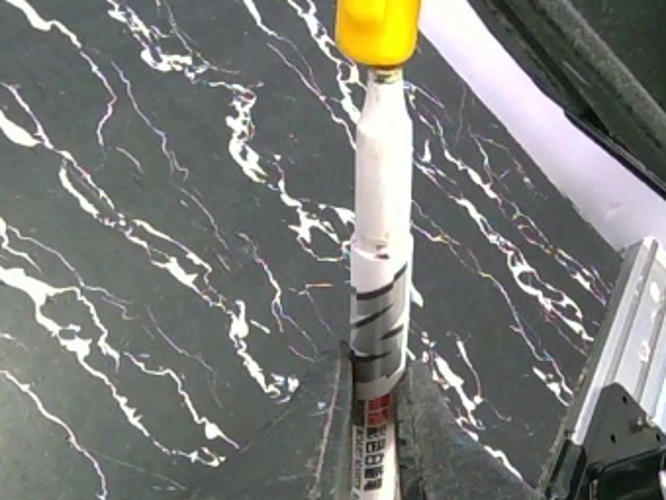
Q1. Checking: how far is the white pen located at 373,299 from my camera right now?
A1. Close to 124 millimetres.

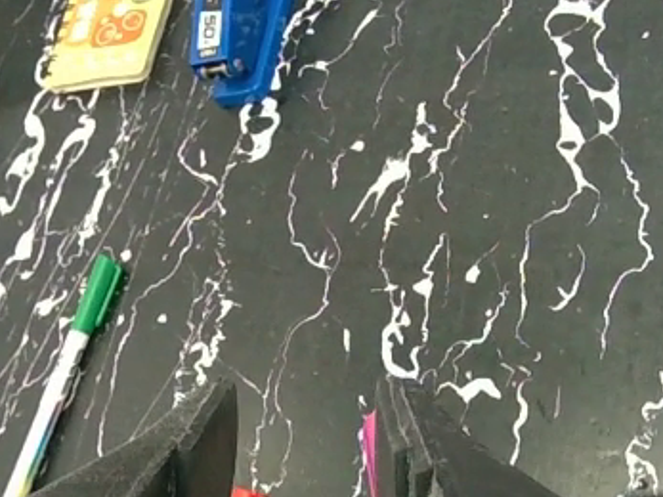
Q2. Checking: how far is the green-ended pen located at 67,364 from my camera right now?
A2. Close to 371 millimetres.

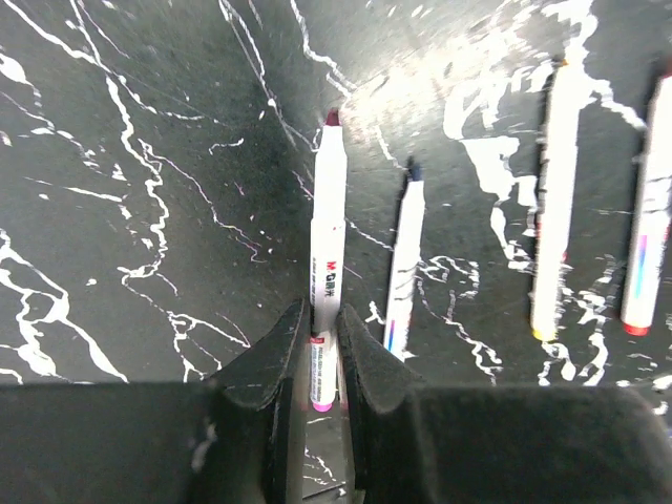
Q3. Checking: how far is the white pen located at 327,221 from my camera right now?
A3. Close to 115 millimetres.

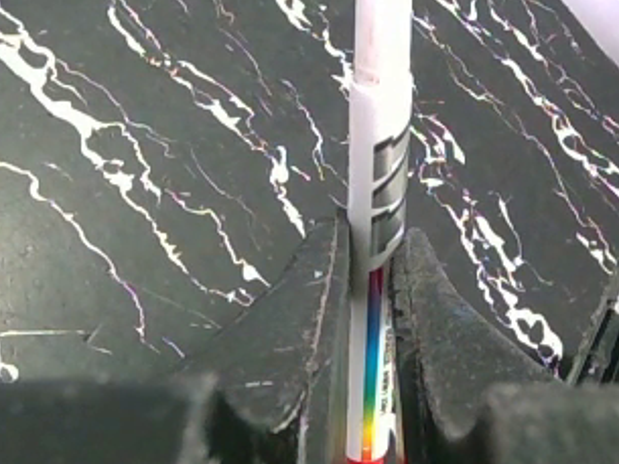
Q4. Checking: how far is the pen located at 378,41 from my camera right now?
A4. Close to 118 millimetres.

